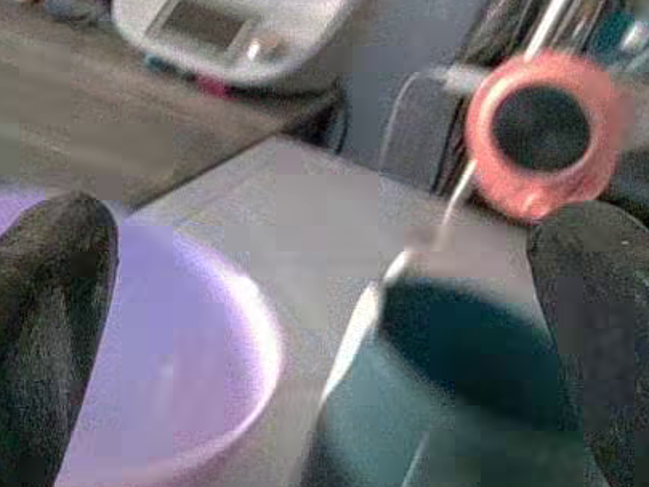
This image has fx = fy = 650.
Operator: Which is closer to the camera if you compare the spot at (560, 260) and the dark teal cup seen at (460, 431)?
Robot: the spot at (560, 260)
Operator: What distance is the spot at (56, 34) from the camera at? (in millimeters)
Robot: 738 mm
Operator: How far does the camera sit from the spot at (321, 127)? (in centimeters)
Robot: 91.6 cm
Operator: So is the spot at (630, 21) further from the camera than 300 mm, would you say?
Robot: yep
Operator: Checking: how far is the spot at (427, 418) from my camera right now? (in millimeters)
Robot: 157 mm
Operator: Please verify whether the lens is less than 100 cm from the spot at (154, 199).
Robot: yep
